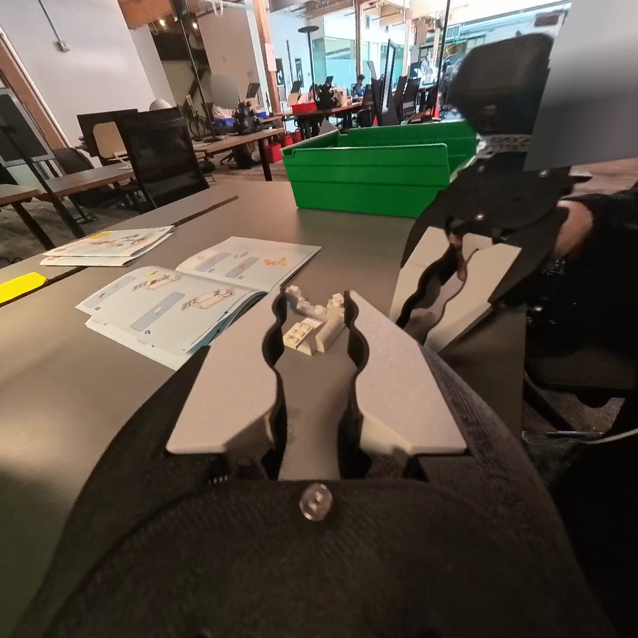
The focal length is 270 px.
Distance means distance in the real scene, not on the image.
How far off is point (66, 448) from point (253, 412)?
210 mm

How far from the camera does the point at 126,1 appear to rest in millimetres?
4975

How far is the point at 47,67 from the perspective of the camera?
4345mm

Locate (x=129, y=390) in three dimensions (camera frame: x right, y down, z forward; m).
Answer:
(-0.158, 0.059, 0.223)

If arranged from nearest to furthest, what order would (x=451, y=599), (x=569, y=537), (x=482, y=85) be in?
(x=451, y=599)
(x=482, y=85)
(x=569, y=537)

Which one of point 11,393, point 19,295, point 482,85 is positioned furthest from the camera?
point 19,295

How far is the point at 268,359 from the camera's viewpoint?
9.2 cm

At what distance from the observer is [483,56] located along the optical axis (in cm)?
13.1

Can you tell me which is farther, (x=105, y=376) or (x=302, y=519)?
(x=105, y=376)

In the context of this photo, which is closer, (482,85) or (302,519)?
(302,519)

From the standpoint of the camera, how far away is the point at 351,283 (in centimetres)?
30.9

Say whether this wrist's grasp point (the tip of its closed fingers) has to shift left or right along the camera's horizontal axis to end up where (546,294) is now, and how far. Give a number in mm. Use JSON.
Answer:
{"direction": "right", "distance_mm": 213}

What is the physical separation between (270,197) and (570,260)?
0.557 m

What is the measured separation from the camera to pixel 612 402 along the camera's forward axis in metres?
0.953

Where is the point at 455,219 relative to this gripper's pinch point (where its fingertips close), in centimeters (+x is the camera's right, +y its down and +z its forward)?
(10.5, -6.2, 5.4)

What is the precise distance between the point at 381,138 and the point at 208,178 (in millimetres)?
4793

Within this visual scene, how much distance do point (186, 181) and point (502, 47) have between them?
7.697ft

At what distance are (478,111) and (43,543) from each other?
0.334 m

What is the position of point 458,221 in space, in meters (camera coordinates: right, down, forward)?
(0.106, -0.074, 0.204)

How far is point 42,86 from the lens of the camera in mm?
4365

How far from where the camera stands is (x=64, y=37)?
439.8 centimetres

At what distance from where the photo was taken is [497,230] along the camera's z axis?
18.6 cm

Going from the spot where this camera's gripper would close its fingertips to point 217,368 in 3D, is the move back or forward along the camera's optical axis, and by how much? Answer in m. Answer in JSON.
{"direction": "back", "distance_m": 0.068}

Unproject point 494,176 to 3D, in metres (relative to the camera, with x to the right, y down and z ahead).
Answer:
(0.127, -0.103, 0.193)

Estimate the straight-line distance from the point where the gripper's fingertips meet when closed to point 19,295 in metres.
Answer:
0.480

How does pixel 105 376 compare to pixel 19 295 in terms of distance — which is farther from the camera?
pixel 19 295

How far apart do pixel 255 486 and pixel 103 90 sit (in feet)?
24.996
